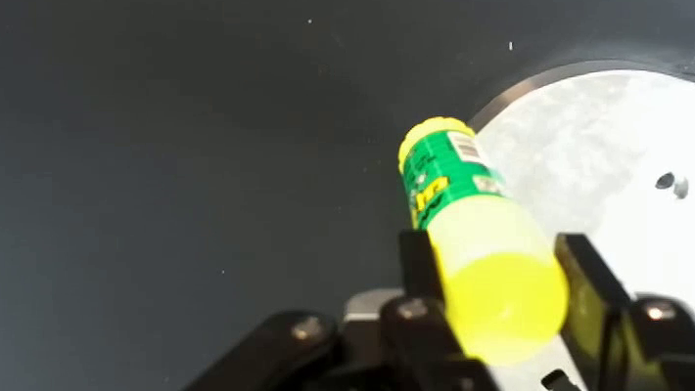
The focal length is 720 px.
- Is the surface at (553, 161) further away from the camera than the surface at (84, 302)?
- No
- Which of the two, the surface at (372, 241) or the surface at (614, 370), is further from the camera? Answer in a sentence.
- Of the surface at (372, 241) and the surface at (614, 370), the more remote from the camera is the surface at (372, 241).
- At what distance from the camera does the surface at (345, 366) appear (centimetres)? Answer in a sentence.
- The surface at (345, 366) is at a depth of 11.8 cm.
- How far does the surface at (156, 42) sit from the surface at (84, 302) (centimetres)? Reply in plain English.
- Straight-line distance, the surface at (84, 302) to the surface at (156, 42): 12.9 cm.
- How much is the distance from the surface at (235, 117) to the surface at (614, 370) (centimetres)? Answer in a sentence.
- In the real scene, the surface at (235, 117) and the surface at (614, 370) are separated by 20.6 cm, point to point.
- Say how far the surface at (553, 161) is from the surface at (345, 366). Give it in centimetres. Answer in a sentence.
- The Euclidean distance from the surface at (553, 161) to the surface at (345, 366) measures 19.4 cm.
